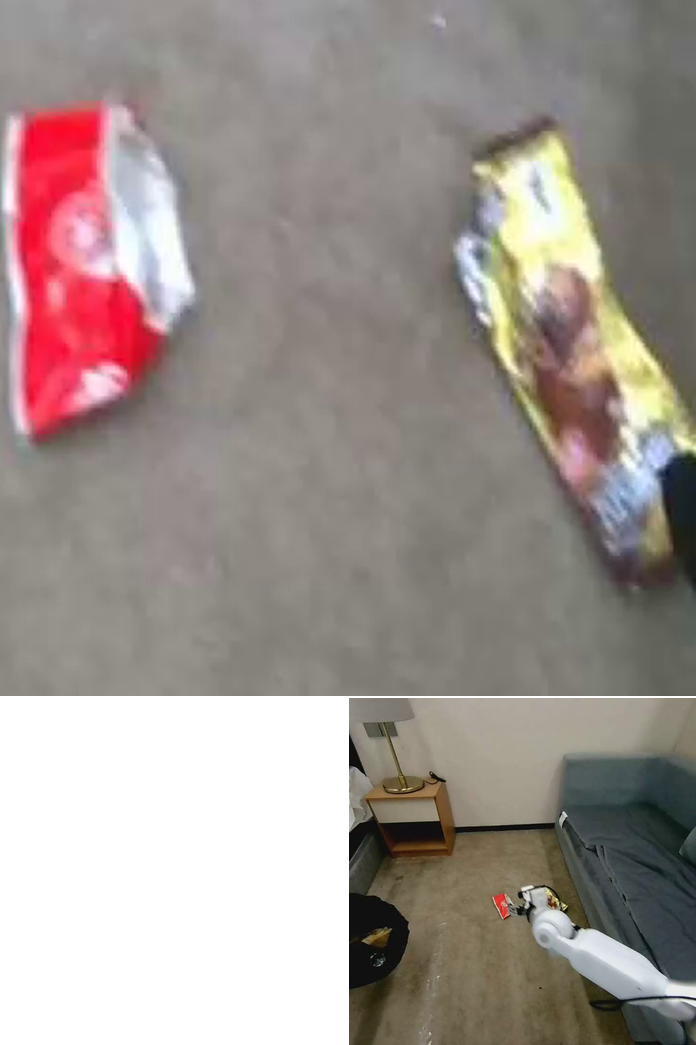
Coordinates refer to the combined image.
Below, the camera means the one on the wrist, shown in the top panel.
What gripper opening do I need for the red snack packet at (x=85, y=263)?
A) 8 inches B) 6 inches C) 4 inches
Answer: C) 4 inches
